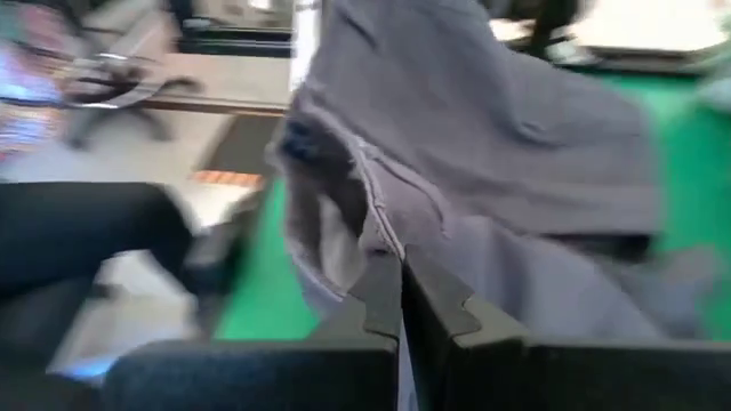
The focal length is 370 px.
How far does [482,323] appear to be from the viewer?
0.062 m

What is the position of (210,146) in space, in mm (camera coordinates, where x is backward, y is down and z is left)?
(-1652, -266, 680)

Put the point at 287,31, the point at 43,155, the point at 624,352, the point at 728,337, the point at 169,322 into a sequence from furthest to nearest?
the point at 43,155 → the point at 169,322 → the point at 287,31 → the point at 728,337 → the point at 624,352

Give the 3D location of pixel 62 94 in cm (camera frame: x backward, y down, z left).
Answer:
(-187.0, -57.2, 153.4)

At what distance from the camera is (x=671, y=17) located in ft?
2.223

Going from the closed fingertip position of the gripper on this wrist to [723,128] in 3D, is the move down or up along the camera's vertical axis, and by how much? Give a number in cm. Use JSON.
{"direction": "up", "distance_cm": 12.6}

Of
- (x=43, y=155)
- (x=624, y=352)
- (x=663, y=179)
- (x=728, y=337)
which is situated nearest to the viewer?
(x=624, y=352)

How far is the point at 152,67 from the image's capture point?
2082mm

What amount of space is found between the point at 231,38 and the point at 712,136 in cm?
74.7

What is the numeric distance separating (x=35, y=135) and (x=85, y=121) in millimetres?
211

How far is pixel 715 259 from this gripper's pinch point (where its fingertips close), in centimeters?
41.5

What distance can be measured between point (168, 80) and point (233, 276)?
6.596 ft

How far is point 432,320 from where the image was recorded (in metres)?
0.073

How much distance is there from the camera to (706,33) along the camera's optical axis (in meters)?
0.627

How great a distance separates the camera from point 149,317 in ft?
3.748

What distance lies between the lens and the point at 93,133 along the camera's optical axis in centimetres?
174.8

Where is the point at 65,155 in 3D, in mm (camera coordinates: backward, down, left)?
(-1644, -226, 1333)

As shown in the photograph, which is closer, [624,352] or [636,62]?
[624,352]

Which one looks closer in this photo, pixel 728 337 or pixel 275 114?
pixel 728 337

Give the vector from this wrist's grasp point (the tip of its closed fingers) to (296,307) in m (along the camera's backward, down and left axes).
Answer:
(-0.251, 0.080, 0.075)

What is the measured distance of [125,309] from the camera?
3.799ft

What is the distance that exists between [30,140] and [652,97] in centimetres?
230.7

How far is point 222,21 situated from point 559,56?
0.573m

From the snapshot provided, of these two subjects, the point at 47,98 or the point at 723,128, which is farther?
the point at 47,98

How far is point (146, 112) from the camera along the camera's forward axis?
6.011ft

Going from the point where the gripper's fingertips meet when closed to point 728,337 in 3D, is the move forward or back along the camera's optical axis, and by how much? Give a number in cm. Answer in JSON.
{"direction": "forward", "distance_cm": 20.9}

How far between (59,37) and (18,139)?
0.788 m
